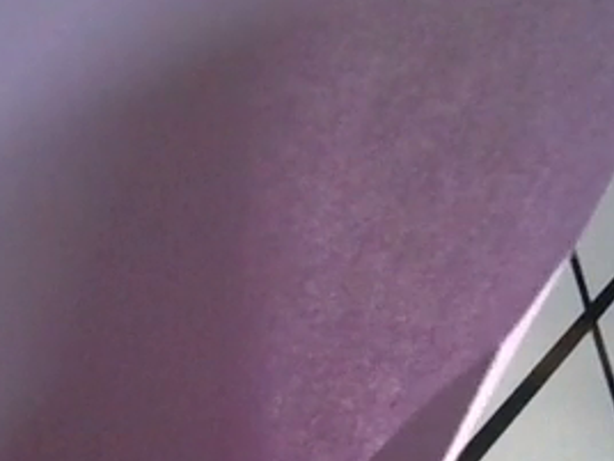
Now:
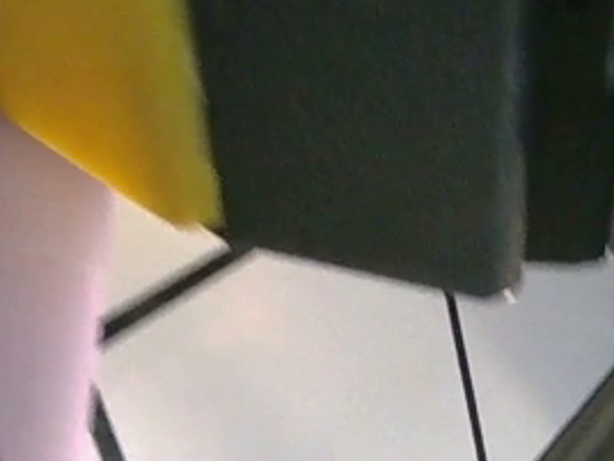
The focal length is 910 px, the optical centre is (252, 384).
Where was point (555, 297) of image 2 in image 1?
out of view
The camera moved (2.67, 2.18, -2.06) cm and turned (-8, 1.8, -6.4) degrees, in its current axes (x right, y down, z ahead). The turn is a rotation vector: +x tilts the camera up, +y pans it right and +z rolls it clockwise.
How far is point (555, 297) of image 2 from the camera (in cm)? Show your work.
In image 1: out of view, so can't triangulate
Depth by eye: about 25.2 cm
